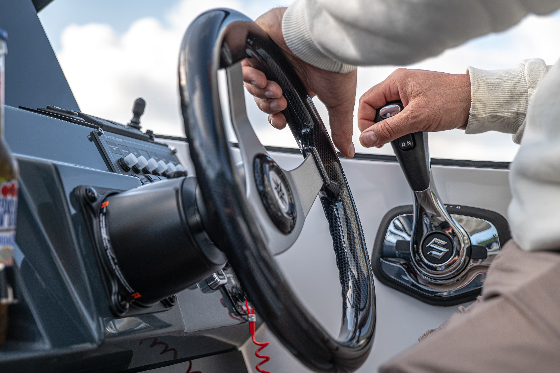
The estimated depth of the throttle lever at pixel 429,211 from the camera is 76.6 cm.
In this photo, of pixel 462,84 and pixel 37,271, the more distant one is pixel 462,84.
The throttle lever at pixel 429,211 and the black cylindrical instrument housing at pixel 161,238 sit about 42.4 cm from each other.
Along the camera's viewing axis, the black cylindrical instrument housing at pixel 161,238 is 49.6 cm out.
